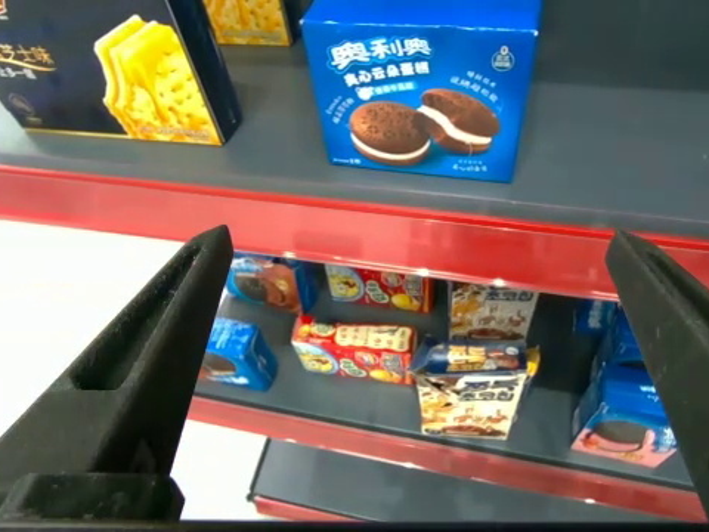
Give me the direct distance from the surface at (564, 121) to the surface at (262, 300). Just about 0.489 m.
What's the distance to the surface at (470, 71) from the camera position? It's 0.203 m away.
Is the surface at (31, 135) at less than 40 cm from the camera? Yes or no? Yes.
